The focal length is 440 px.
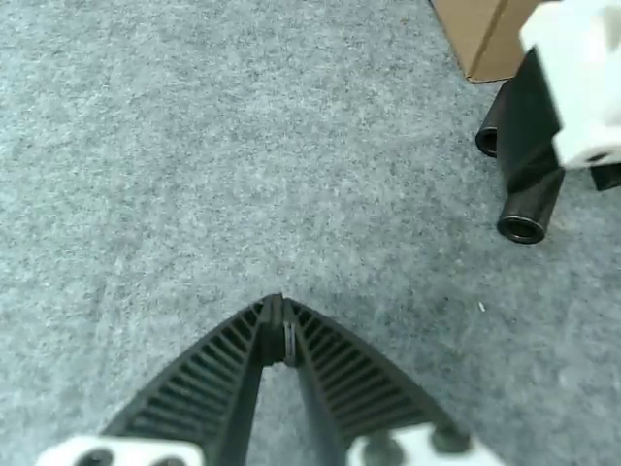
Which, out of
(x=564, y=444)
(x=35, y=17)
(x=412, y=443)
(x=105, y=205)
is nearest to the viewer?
(x=412, y=443)

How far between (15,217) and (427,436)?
19.0 centimetres

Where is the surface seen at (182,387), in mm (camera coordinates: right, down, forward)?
(-25, 30, 86)

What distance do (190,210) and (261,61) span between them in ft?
0.296

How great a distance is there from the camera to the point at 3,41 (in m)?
0.232

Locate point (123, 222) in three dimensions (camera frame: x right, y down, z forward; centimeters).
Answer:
(-7.9, -0.4, 18.7)

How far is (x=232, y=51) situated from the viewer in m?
0.228

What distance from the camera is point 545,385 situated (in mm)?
161

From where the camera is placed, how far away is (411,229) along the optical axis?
0.187 metres

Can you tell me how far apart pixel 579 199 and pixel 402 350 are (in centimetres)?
10.6

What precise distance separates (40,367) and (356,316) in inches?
4.71

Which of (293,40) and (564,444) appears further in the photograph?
(293,40)

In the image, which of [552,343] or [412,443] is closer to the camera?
[412,443]

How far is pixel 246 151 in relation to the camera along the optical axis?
203 mm

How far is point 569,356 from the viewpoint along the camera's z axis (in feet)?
0.543

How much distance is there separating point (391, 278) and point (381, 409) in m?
0.100

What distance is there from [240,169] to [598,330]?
0.160m

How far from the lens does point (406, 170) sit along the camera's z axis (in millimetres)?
199

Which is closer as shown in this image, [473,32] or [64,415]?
[64,415]

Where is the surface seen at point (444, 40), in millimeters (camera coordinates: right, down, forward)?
(72, -102, 233)

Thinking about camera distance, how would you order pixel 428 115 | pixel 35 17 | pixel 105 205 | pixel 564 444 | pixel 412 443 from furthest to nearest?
1. pixel 35 17
2. pixel 428 115
3. pixel 105 205
4. pixel 564 444
5. pixel 412 443

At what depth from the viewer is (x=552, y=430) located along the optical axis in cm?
15.5

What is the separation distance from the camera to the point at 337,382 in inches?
3.55
